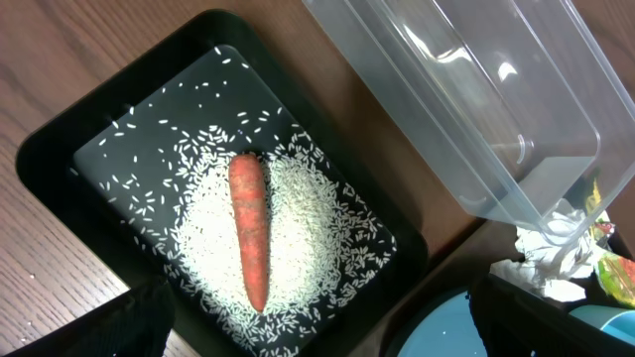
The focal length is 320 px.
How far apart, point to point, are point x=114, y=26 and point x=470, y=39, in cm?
32.2
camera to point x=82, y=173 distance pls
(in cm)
25.0
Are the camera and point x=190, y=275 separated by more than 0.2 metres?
yep
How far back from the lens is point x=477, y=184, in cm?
26.8
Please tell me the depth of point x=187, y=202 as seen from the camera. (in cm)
26.5
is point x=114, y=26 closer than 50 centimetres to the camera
yep
